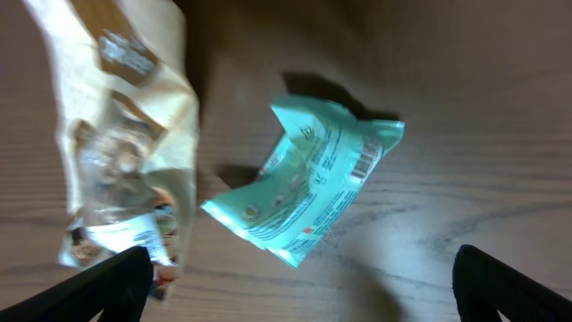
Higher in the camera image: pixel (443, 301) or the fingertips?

the fingertips

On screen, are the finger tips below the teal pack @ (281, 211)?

yes

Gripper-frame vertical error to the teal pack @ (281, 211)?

0.033m down

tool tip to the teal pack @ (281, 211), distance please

0.083m

